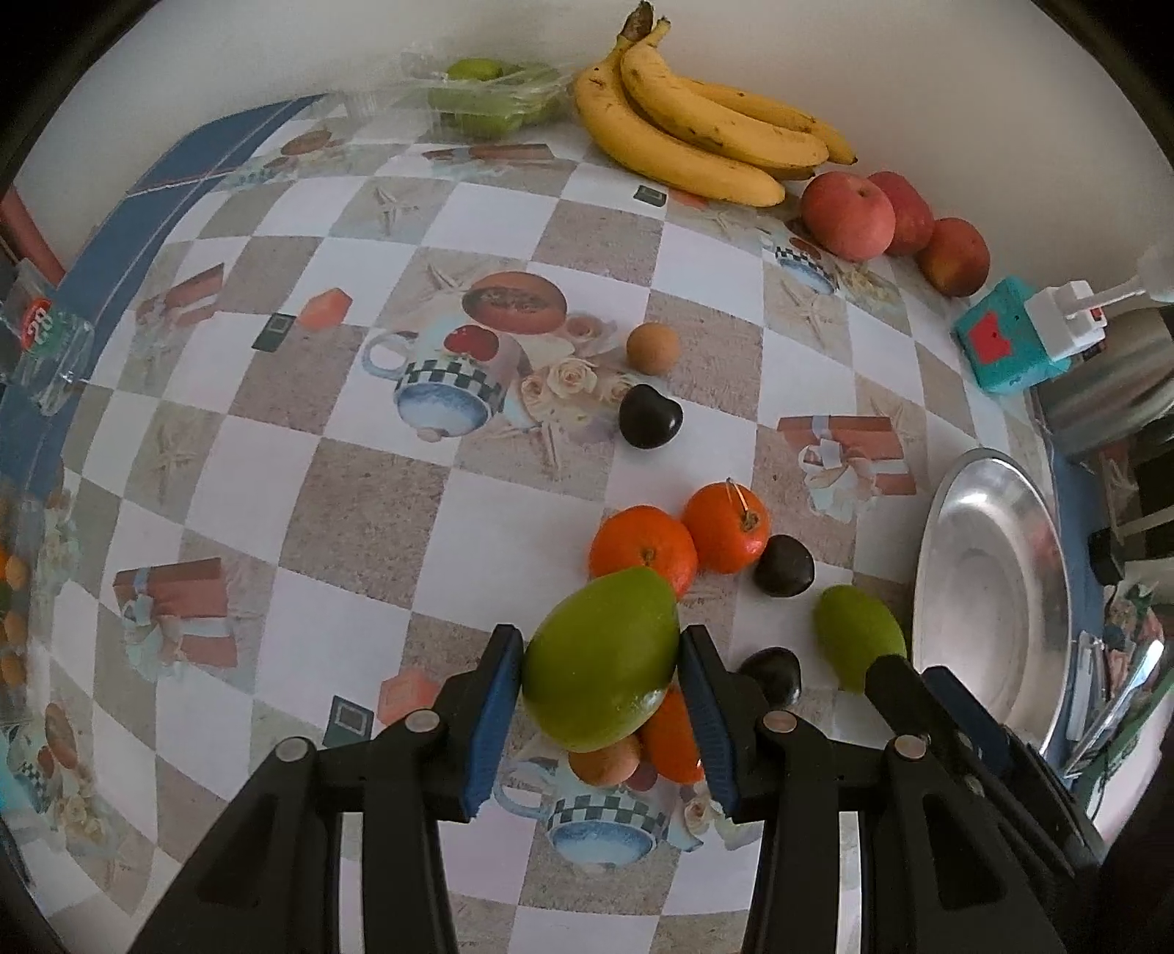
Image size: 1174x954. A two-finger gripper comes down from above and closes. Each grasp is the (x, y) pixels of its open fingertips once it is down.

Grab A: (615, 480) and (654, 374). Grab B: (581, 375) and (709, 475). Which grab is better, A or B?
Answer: B

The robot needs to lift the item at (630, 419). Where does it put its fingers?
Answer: [[596, 398], [690, 456]]

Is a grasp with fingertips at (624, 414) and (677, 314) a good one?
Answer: No

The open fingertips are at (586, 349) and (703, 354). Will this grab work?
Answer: Yes

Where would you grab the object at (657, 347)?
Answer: [[605, 337], [691, 378]]

